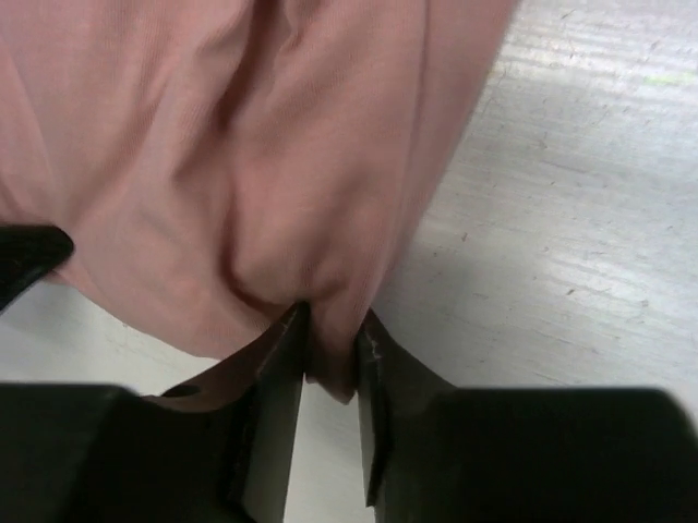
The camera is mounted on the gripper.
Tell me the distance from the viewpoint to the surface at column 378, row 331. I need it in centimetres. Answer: The depth is 11.5 cm.
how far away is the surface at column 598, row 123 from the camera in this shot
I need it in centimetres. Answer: Close to 11.0 cm.
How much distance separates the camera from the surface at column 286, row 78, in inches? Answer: 5.0 in, roughly.
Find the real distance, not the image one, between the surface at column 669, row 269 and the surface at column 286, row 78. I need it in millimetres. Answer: roughly 121 mm
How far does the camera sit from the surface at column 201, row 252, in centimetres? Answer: Close to 15.4 cm.
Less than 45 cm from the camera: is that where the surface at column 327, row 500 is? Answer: yep
